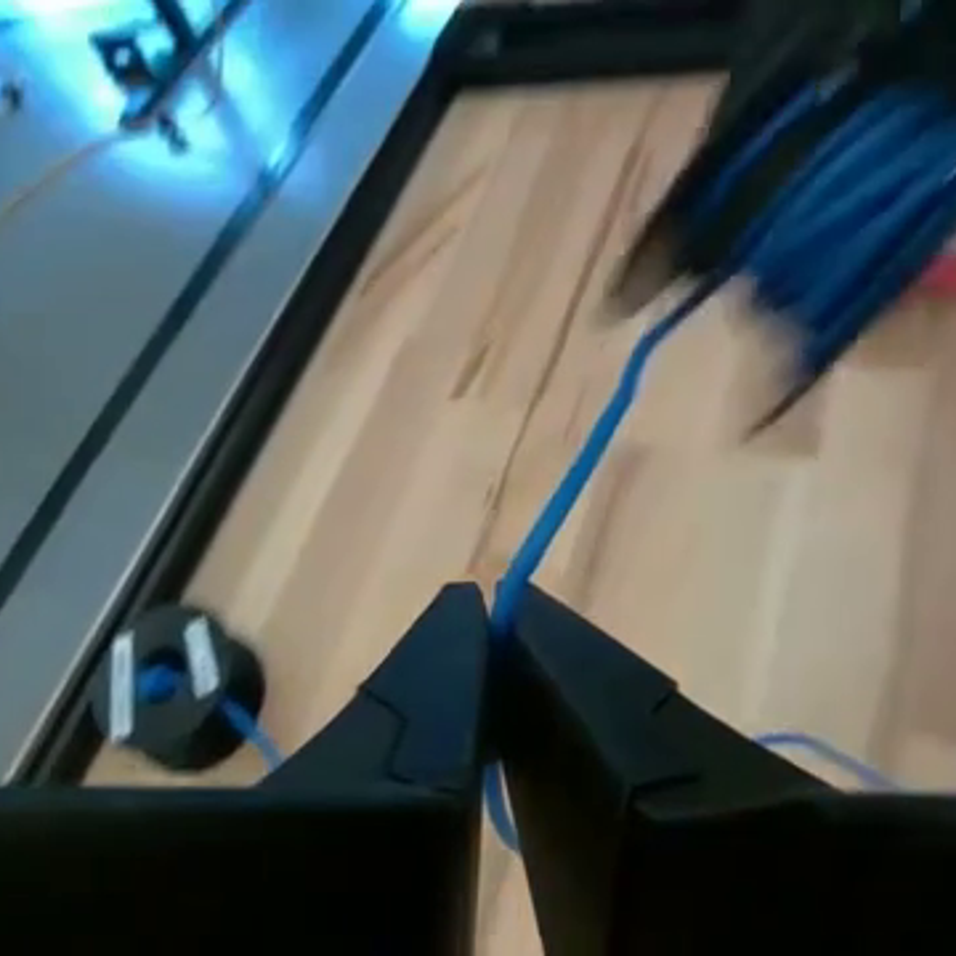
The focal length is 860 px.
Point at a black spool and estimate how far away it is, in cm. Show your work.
Position in the image: (173, 728)
Endpoints: (150, 757), (209, 618)
Apparent size = sqrt((209 - 150)^2 + (757 - 618)^2) = 151 px
Physical size ≈ 6.1 cm
Depth = focal length * physical size / apparent size = 860 * 6.1 / 151 = 34.7 cm
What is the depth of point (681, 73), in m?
0.529
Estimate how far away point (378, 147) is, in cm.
56.2
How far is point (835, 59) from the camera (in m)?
0.148
